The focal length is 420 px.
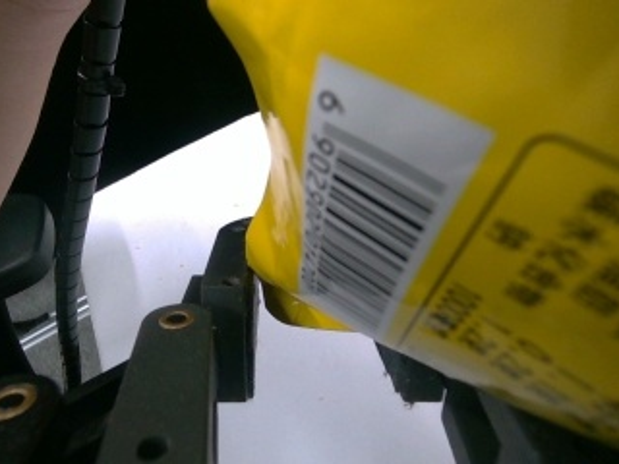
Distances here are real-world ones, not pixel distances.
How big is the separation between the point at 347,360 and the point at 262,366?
45 mm

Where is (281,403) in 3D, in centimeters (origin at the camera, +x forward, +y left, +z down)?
(20.5, 1.4, 8.4)

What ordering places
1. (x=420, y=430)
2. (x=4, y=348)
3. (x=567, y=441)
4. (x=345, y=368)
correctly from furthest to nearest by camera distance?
(x=4, y=348) > (x=345, y=368) > (x=420, y=430) > (x=567, y=441)

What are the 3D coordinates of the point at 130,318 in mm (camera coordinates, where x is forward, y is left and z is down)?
(257, 113, 54)

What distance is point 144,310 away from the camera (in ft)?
0.85

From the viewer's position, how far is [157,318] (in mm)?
73

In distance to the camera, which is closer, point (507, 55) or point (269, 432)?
point (507, 55)

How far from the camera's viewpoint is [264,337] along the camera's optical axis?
9.06 inches

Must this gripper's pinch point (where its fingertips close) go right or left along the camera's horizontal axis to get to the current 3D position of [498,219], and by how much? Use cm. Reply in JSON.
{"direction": "right", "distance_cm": 1.8}

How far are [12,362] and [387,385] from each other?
0.25m

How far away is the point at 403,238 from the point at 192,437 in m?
0.04

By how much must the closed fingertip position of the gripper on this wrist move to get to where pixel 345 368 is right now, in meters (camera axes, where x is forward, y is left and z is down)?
(0.097, -0.017, 0.061)

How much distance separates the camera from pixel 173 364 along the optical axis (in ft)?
0.21

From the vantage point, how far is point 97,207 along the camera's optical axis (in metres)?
0.34

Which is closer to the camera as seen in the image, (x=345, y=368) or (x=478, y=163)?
(x=478, y=163)

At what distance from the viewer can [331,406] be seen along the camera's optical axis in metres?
0.20

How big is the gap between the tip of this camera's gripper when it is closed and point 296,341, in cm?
12.4

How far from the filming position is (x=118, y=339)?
24.8cm

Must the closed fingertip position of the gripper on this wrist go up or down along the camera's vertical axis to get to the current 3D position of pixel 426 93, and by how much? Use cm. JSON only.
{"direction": "up", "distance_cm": 1.9}

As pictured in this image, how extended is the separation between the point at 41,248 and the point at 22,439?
20.7cm

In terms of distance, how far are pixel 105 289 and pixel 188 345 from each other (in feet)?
0.79

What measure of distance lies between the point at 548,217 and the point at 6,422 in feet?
0.23

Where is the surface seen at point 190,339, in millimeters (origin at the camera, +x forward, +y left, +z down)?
(69, 20, 18)

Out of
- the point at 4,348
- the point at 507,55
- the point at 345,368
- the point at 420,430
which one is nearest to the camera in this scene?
the point at 507,55

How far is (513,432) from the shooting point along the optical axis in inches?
2.42

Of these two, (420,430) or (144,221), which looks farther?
(144,221)

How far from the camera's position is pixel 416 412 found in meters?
0.19
